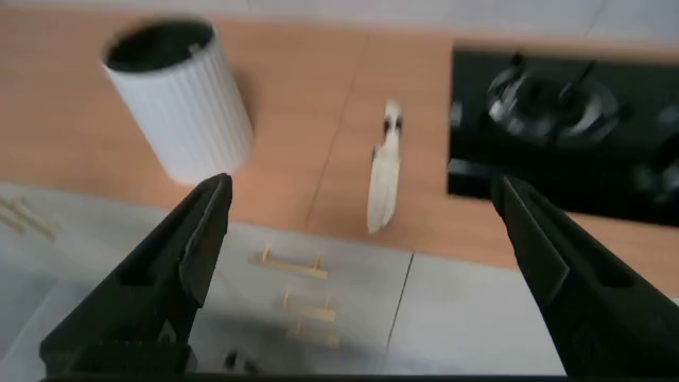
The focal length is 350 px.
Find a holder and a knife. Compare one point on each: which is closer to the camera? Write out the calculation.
Holder: pixel (181, 101), depth ~ 42.3 cm
Knife: pixel (384, 169), depth ~ 53.7 cm
Comparison: 42.3 < 53.7
Closer to the camera: holder
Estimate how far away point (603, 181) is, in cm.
51.9
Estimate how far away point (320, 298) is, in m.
0.776
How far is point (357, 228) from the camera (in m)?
0.493
